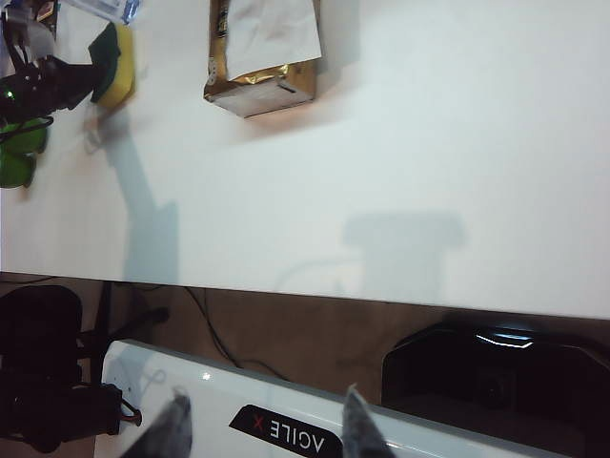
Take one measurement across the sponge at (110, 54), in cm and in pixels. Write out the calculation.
Physical span ≈ 11.4 cm
Opposite edges: (109, 23), (114, 106)
Apparent span = sqrt((114 - 109)^2 + (106 - 23)^2) = 83 px
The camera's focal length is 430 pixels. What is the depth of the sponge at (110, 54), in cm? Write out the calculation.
Distance = focal length * physical span / apparent span = 430 * 11.4 / 83 = 59.1 cm
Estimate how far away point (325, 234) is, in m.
0.376
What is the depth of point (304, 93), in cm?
38.2
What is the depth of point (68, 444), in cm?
52.4
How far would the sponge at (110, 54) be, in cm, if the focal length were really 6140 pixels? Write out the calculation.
Distance = focal length * physical span / apparent span = 6140 * 11.4 / 83 = 843.3 cm
